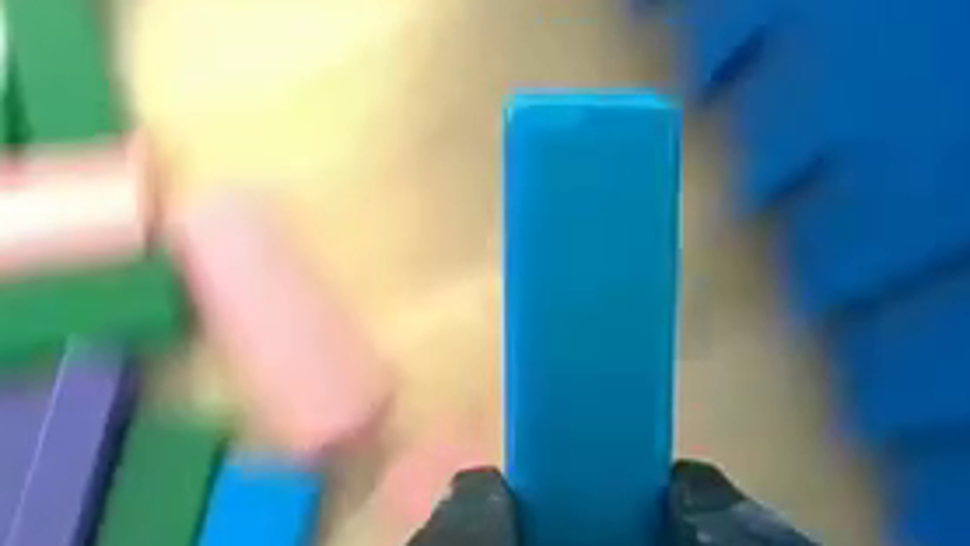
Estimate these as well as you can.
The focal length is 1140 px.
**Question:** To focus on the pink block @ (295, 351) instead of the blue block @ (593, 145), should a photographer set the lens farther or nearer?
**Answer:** Farther

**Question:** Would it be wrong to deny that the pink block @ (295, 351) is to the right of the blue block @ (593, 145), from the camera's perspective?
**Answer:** No

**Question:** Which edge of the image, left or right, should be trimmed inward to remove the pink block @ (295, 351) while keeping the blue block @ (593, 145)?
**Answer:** Left

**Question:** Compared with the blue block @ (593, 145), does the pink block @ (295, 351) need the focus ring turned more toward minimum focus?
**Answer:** No

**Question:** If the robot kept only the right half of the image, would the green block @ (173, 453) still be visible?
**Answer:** No

